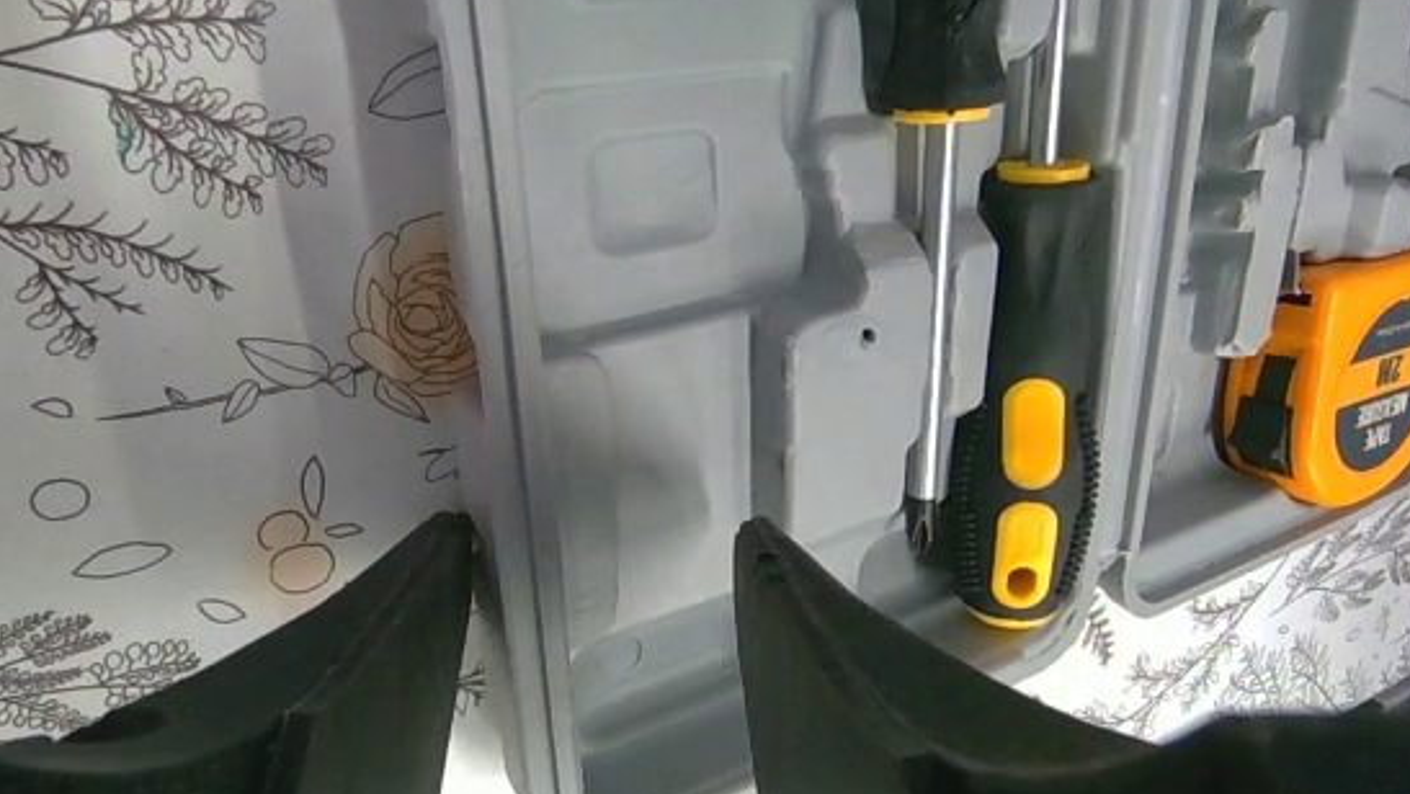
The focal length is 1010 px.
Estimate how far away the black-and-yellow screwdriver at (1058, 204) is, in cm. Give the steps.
Physical span ≈ 2.0 cm
Endpoints: (980, 196), (1103, 210)
Span in pixels = √((1103 - 980)² + (210 - 196)²) = 124 px
Distance = focal length × physical span / span in pixels = 1010 × 2.0 / 124 = 16.3 cm
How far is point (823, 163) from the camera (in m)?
0.147
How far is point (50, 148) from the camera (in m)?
0.111
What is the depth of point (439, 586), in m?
0.124
